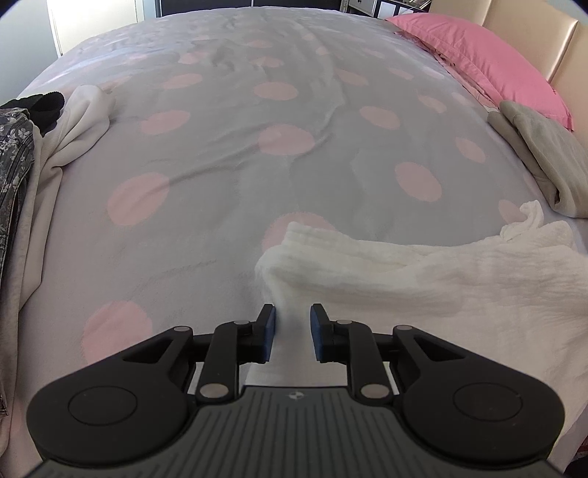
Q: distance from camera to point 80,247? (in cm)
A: 22.0cm
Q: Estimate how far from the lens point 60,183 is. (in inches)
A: 10.1in
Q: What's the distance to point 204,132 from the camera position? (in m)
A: 0.327m
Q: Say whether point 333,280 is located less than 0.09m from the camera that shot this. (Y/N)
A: N
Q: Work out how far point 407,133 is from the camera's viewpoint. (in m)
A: 0.382m
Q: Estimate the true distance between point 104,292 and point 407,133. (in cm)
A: 44.7cm
